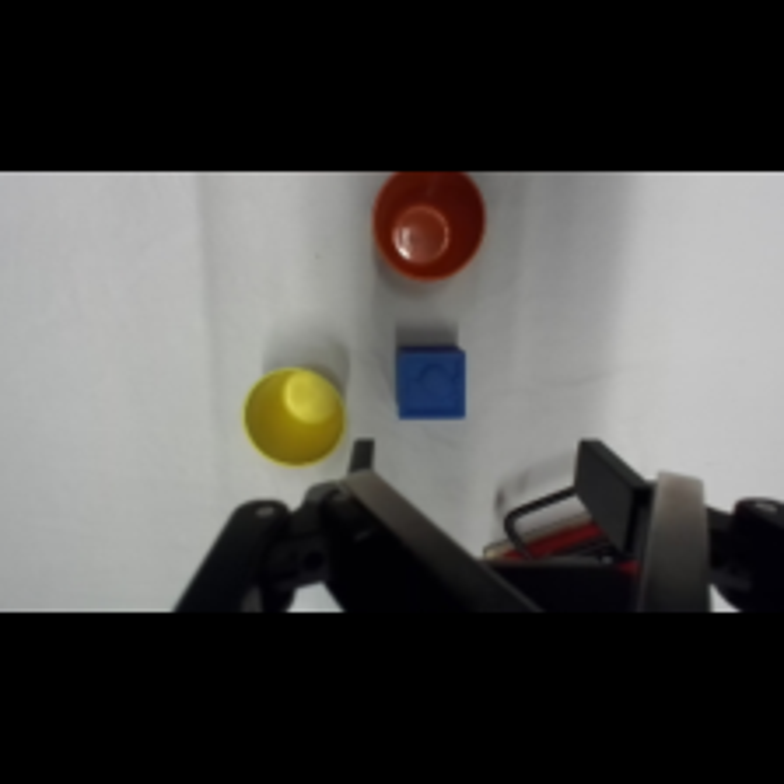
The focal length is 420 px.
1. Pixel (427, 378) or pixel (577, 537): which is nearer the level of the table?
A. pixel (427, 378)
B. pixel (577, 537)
B. pixel (577, 537)
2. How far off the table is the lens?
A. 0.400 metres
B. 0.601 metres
A. 0.400 metres
